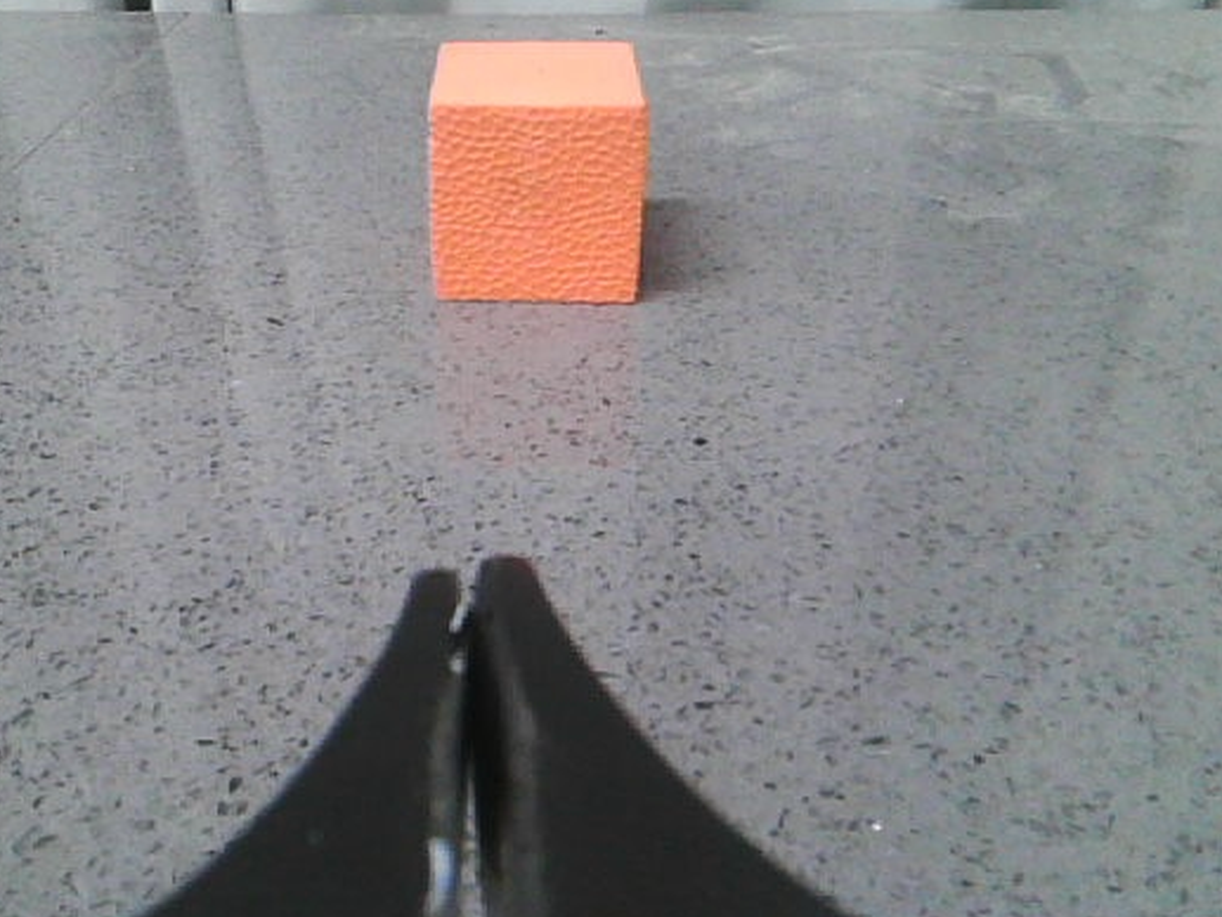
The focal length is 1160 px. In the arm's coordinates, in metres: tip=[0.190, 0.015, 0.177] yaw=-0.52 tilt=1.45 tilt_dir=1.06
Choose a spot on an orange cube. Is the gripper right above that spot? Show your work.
Orange cube: pixel (540, 171)
Where the gripper would land: below the picture
Error right in the picture ≈ 0.015 m
Error up in the picture ≈ 0.216 m
Picture right, in the arm's axes = (cos(yaw), sin(yaw)) = (cos(-0.52), sin(-0.52)) = (0.868, -0.497)
Picture up, in the arm's axes = (-sin(yaw), cos(yaw)) = (0.497, 0.868)
Move = error right × picture right + error up × picture up = 0.015 × (0.868, -0.497) + 0.216 × (0.497, 0.868) = (0.120, 0.180) m
New position = tip + move = (0.190, 0.015) + (0.120, 0.180) = (0.310, 0.195) m
Length of the move = √(0.120² + 0.180²) = 0.216 m
Lined up (within 0.02 m)? 0.216 ≥ 0.02, so no
